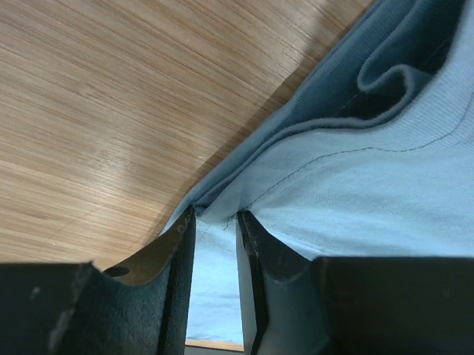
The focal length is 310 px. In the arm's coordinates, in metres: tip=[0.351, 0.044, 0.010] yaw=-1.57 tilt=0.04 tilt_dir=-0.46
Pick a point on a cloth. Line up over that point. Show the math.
Cloth: pixel (358, 170)
Where the gripper would land: (217, 212)
Gap right in the image ≈ 0.058 m
Gap up in the image ≈ 0.032 m
Image right, in the arm's axes = (cos(yaw), sin(yaw)) = (cos(-1.57), sin(-1.57)) = (0.001, -1.000)
Image up, in the arm's axes = (-sin(yaw), cos(yaw)) = (1.000, 0.001)
Move = gap right · image right + gap up · image up = 0.058 · (0.001, -1.000) + 0.032 · (1.000, 0.001) = (0.032, -0.058) m
New position = tip + move = (0.351, 0.044) + (0.032, -0.058) = (0.383, -0.014) m
Length of the move = √(0.032² + (-0.058)²) = 0.066 m
Already lined up (within 0.02 m)? 0.066 ≥ 0.02, so no
